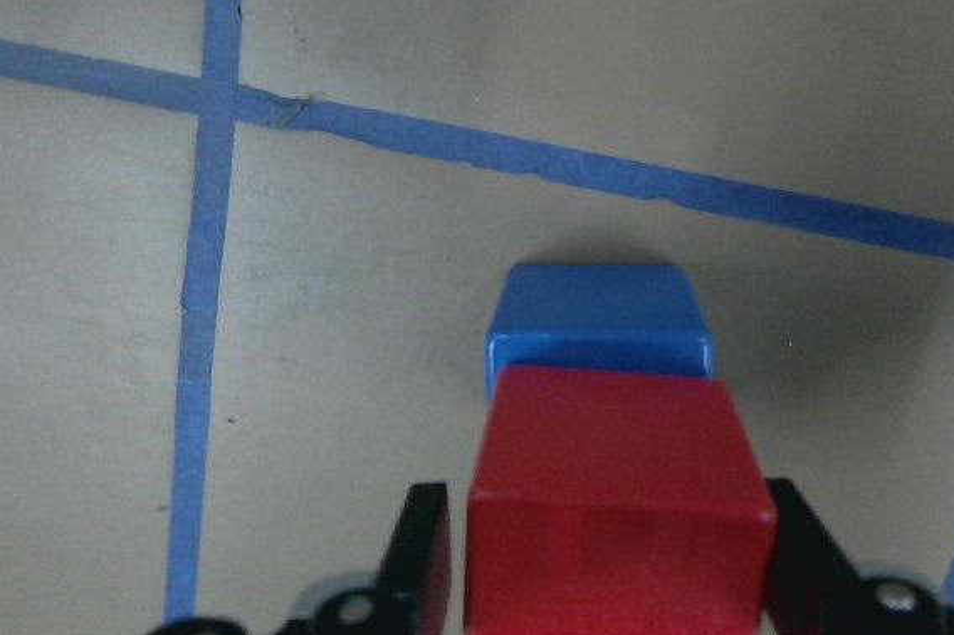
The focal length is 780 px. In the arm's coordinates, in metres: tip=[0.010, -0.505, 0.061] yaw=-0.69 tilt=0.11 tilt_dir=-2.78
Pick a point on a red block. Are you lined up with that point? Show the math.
Red block: at (613, 493)
Spot straight below the gripper: (598, 519)
Gap right in the picture ≈ 0.003 m
Gap up in the picture ≈ 0.020 m
Picture right, in the arm's axes = (cos(yaw), sin(yaw)) = (cos(-0.69), sin(-0.69)) = (0.771, -0.637)
Picture up, in the arm's axes = (-sin(yaw), cos(yaw)) = (0.637, 0.771)
Move = gap right × picture right + gap up × picture up = 0.003 × (0.771, -0.637) + 0.020 × (0.637, 0.771) = (0.015, 0.014) m
Goal = tip + move = (0.010, -0.505) + (0.015, 0.014) = (0.025, -0.491) m
Length of the move = √(0.015² + 0.014²) = 0.021 m
Lined up (within 0.02 m)? 0.021 ≥ 0.02, so no
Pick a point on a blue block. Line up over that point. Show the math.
Blue block: at (597, 321)
Spot straight below the gripper: (598, 519)
Gap right in the picture ≈ 0.001 m
Gap up in the picture ≈ 0.035 m
Picture right, in the arm's axes = (cos(yaw), sin(yaw)) = (cos(-0.69), sin(-0.69)) = (0.771, -0.637)
Picture up, in the arm's axes = (-sin(yaw), cos(yaw)) = (0.637, 0.771)
Move = gap right × picture right + gap up × picture up = 0.001 × (0.771, -0.637) + 0.035 × (0.637, 0.771) = (0.023, 0.026) m
Goal = tip + move = (0.010, -0.505) + (0.023, 0.026) = (0.033, -0.479) m
Length of the move = √(0.023² + 0.026²) = 0.035 m
Lined up to begin with (within 0.02 m)? 0.035 ≥ 0.02, so no
